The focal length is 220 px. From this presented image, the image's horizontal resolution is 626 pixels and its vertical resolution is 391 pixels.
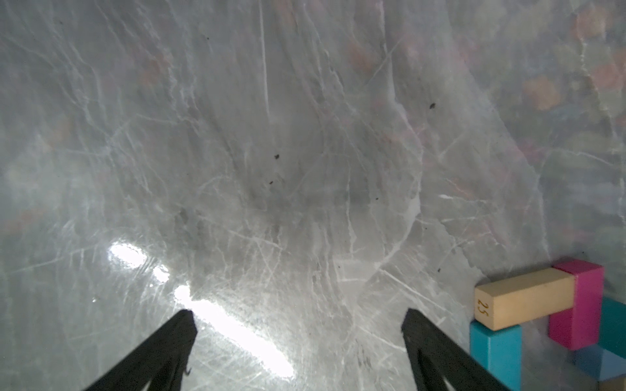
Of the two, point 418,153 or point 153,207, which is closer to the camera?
point 153,207

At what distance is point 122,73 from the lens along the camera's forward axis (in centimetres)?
10.6

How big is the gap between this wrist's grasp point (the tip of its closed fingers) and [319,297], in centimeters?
4.6

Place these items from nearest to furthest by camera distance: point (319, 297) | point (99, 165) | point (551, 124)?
point (99, 165) → point (319, 297) → point (551, 124)

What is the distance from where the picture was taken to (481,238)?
15.9 centimetres

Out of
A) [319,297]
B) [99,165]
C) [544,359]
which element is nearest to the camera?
[99,165]

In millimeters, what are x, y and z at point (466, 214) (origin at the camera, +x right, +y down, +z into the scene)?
(114, 12, 155)

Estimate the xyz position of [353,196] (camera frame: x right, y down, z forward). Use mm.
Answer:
(30, 0, 136)

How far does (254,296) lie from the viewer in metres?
0.13

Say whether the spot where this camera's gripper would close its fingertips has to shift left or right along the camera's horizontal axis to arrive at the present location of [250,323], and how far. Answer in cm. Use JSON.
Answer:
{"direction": "left", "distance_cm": 3.3}

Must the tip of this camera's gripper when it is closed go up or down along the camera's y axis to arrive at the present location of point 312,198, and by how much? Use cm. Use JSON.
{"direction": "up", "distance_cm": 4.9}

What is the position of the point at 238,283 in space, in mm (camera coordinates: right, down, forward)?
(-39, 48, 128)

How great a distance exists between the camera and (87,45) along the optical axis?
10.3 centimetres

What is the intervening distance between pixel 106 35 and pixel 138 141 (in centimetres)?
4.7

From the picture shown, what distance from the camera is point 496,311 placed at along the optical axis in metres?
0.15

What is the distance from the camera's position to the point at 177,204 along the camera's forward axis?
0.12 metres

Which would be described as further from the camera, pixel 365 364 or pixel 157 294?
pixel 365 364

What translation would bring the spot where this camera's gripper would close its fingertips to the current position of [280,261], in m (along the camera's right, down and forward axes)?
(-0.015, -0.013, 0.036)

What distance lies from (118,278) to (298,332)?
0.345 ft

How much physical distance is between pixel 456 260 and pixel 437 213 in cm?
3.7

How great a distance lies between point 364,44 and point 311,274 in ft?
0.43

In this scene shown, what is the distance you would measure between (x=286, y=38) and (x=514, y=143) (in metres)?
0.17

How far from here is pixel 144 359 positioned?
0.217ft

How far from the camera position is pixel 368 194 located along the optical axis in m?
0.14

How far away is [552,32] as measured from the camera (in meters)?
0.15

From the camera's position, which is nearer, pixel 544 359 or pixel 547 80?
pixel 547 80

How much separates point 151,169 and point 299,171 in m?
0.08
